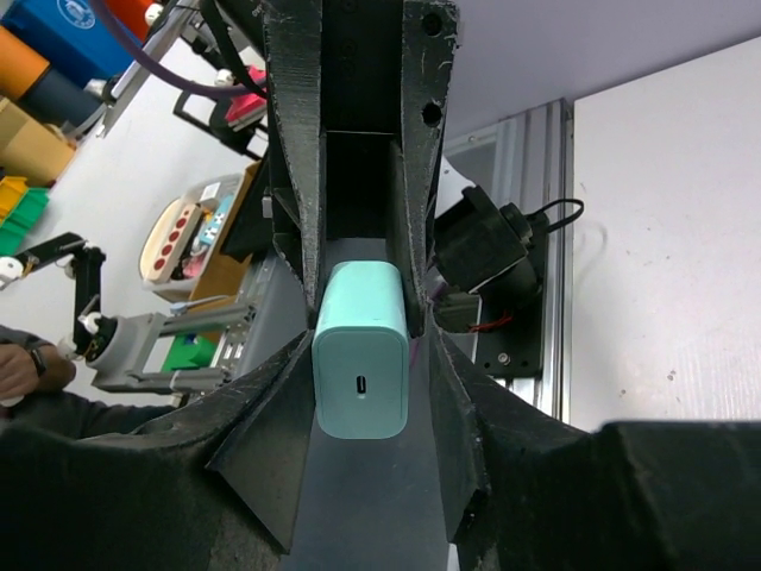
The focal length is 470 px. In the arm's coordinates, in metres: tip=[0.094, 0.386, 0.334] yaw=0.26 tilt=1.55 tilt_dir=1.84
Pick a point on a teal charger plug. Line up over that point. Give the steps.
Teal charger plug: pixel (360, 344)
Spot straight below the gripper: (373, 341)
Offset right in the image ≈ 0.007 m (as if seen from straight overhead; perspective puts the point's pixel left of the landing spot)
Offset up in the image ≈ -0.011 m
Image right, in the arm's axes = (cos(yaw), sin(yaw)) = (cos(0.26), sin(0.26)) = (0.966, 0.257)
Image up, in the arm's axes = (-sin(yaw), cos(yaw)) = (-0.257, 0.966)
Move = offset right * image right + offset up * image up = 0.007 * (0.966, 0.257) + (-0.011) * (-0.257, 0.966) = (0.010, -0.009) m
New position = tip + move = (0.094, 0.386) + (0.010, -0.009) = (0.104, 0.377) m
Length of the move = sqrt(0.010^2 + (-0.009)^2) = 0.013 m
Already lined up (within 0.02 m)? 0.013 < 0.02, so yes
